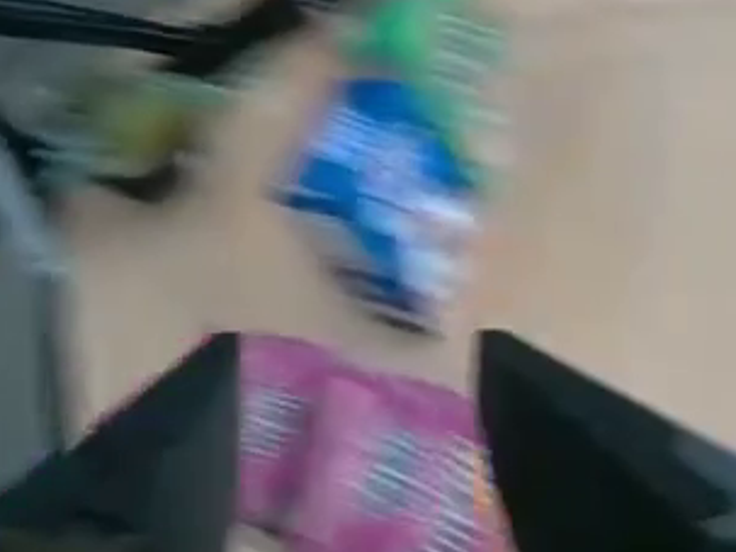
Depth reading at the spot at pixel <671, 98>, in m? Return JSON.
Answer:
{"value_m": 0.447}
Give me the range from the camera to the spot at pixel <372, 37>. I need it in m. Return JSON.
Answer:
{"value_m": 0.390}
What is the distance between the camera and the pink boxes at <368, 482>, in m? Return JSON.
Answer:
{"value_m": 0.262}
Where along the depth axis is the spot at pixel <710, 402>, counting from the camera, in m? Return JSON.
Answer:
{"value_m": 0.359}
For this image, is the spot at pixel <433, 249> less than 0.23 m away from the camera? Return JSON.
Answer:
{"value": false}
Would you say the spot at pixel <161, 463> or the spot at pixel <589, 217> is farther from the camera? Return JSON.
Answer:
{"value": "spot at pixel <589, 217>"}
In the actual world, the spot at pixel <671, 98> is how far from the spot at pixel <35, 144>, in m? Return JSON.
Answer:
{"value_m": 0.499}
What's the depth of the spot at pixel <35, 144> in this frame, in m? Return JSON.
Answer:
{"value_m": 0.652}
